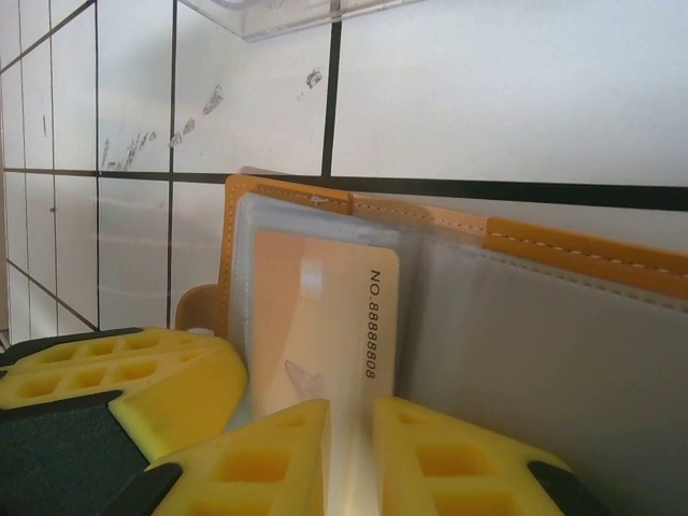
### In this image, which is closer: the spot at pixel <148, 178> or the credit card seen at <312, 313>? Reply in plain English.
The credit card seen at <312, 313> is closer to the camera.

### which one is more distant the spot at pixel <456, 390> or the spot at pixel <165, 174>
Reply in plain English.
Farther: the spot at pixel <165, 174>

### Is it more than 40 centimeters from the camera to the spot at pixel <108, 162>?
no

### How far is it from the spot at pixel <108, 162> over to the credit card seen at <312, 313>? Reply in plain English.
Around 19.9 centimeters, point to point.

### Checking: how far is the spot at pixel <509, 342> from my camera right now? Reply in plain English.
Estimated at 8.7 centimeters.

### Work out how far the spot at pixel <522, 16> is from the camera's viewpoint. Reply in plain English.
The depth is 8.3 centimeters.

